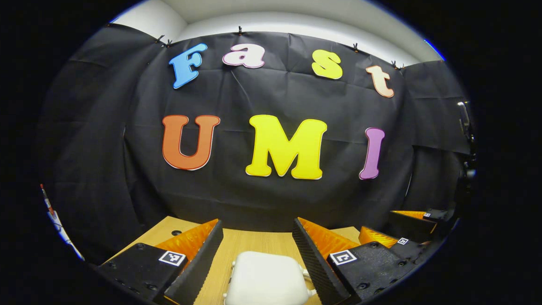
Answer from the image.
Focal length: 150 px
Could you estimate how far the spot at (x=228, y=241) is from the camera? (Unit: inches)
19.4 inches

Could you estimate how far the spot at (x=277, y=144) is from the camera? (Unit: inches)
24.3 inches

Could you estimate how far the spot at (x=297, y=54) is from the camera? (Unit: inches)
23.7 inches

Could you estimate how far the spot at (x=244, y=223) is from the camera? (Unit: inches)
24.7 inches

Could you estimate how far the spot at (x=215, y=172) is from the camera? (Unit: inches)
23.9 inches

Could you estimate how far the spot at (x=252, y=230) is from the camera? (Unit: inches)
24.9 inches

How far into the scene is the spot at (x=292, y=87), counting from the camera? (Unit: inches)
24.2 inches

